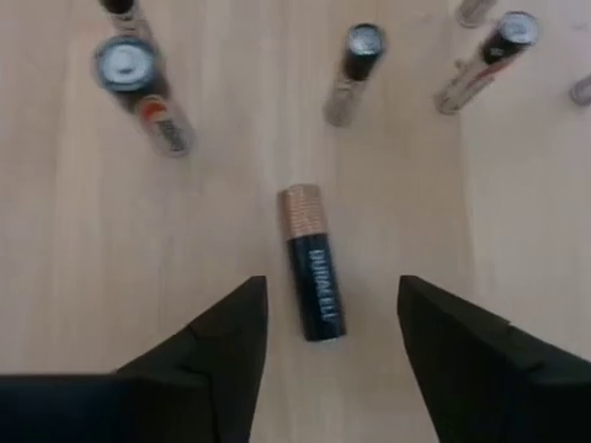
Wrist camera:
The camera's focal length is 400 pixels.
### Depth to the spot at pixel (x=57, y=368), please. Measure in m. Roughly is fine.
0.11 m

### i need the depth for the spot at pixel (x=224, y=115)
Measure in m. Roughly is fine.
0.13 m

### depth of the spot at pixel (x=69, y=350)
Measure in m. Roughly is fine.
0.11 m

